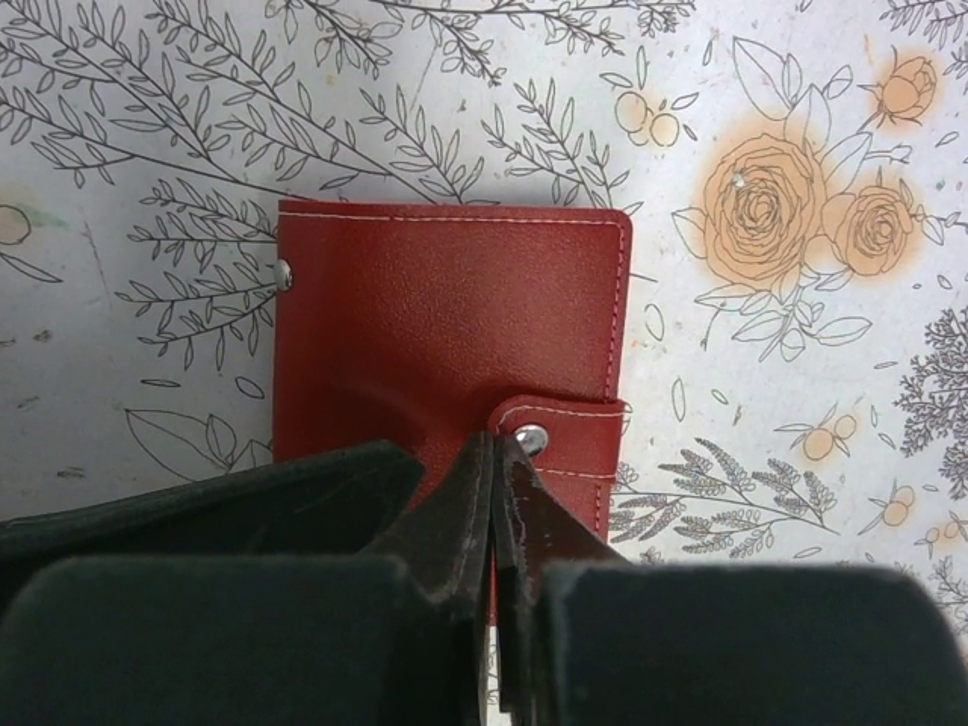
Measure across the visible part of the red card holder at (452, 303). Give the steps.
True size ≈ 7.9 cm
Edge pixels: (277, 358), (617, 373)
Size in the image = √((617 − 277)² + (373 − 358)²) = 340 px
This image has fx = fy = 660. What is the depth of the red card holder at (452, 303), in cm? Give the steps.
Depth = focal length × true size / size in the image = 660 × 7.9 / 340 = 15.3 cm
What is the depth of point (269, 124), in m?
0.14
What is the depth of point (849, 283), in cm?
19.5
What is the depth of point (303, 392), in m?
0.15
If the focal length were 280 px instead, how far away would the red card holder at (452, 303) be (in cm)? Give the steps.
Depth = focal length × true size / size in the image = 280 × 7.9 / 340 = 6.5 cm
